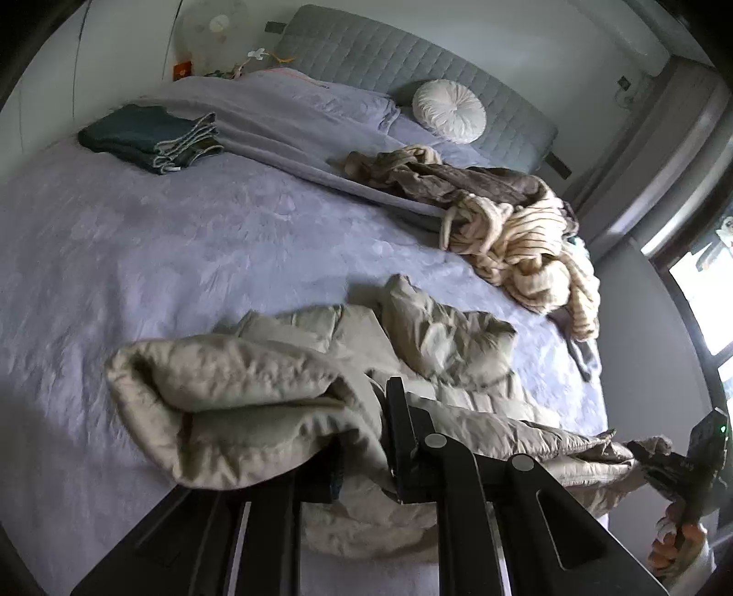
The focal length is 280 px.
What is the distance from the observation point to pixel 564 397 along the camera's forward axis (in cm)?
48.9

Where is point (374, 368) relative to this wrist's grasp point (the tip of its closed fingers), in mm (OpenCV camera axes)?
(7, 33, 207)

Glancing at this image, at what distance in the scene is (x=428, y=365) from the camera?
1.197 ft

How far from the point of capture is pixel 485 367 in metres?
0.385

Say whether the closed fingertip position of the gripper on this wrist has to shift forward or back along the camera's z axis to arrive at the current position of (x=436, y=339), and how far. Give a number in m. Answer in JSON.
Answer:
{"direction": "forward", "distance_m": 0.240}

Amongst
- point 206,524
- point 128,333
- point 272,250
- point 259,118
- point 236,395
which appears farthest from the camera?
point 259,118

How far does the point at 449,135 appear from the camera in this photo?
103.3 centimetres

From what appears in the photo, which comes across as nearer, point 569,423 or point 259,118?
point 569,423

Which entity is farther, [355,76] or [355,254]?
[355,76]

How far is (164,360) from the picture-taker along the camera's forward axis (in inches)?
2.41

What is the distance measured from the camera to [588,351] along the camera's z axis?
601mm

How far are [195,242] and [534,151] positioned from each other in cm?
165.3

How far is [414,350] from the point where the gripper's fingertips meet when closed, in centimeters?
23.9

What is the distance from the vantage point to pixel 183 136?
41.6cm

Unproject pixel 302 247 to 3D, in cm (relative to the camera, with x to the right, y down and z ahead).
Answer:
(-10.7, -10.4, 43.4)

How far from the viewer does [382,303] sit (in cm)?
39.2

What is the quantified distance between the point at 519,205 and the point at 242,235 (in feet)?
1.908

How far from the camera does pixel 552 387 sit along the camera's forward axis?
0.492 metres

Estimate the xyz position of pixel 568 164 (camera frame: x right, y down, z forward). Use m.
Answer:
(1.239, -0.922, 1.254)

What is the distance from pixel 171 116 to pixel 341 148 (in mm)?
492

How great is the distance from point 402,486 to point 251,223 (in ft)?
1.472

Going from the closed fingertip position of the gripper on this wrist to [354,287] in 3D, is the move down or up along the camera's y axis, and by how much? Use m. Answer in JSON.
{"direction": "up", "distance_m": 0.074}

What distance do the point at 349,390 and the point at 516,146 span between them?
164.1 centimetres

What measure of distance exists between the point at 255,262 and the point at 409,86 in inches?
51.22

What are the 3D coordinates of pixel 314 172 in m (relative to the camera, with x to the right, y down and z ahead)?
(-0.116, -0.297, 0.536)

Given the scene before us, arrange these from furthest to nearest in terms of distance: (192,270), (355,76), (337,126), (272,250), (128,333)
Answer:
1. (355,76)
2. (337,126)
3. (272,250)
4. (192,270)
5. (128,333)

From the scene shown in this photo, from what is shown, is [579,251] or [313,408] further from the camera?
[579,251]
